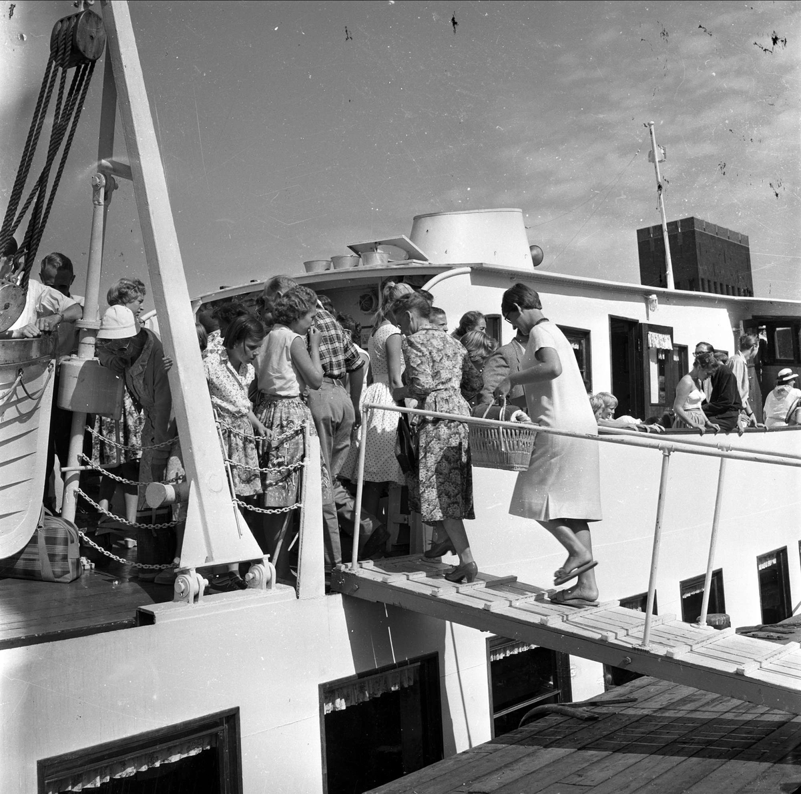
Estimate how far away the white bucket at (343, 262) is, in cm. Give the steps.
Edge pixels: (330, 260), (359, 259)
Real size ≈ 29.3 cm
Size in pixels = sqrt((359 - 330)^2 + (260 - 259)^2) = 29 px
Focal length ≈ 820 px
Distance = focal length * real size / size in pixels = 820 * 29.3 / 29 = 828.5 cm
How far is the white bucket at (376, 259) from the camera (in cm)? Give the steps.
Edge pixels: (360, 258), (388, 257)
Real size ≈ 27.9 cm
Size in pixels = sqrt((388 - 360)^2 + (258 - 257)^2) = 28 px
Distance = focal length * real size / size in pixels = 820 * 27.9 / 28 = 817.1 cm
